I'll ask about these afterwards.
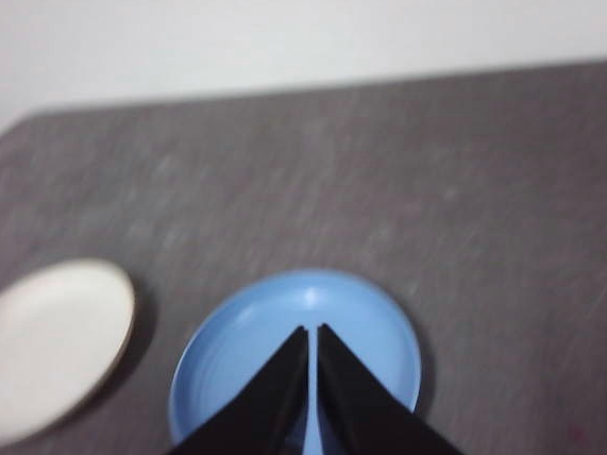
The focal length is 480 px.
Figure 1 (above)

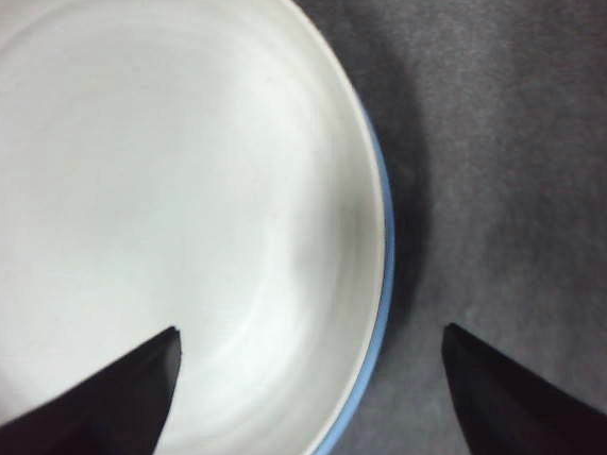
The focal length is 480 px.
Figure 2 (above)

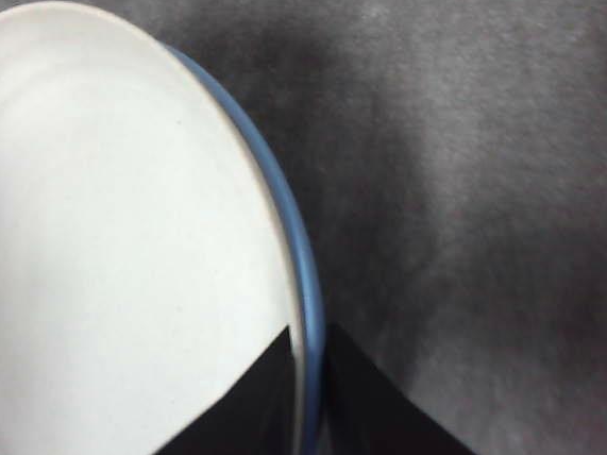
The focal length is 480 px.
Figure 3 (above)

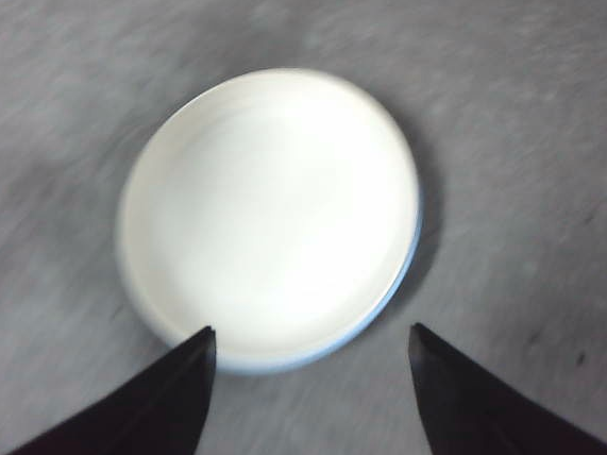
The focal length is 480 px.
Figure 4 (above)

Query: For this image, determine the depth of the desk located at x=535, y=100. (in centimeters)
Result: It's roughly 31.4cm from the lens.
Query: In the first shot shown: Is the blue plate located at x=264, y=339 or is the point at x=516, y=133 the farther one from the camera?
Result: Looks like the point at x=516, y=133.
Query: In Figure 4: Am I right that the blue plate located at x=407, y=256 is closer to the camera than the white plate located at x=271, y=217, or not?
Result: Yes.
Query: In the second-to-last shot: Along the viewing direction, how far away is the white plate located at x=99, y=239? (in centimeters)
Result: Around 17.1cm.
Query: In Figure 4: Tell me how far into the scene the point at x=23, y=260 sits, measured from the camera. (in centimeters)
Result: 40.0cm, roughly.
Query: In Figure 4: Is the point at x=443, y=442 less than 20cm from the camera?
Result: Yes.
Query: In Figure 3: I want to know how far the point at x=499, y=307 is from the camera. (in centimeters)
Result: I'd estimate 14.1cm.
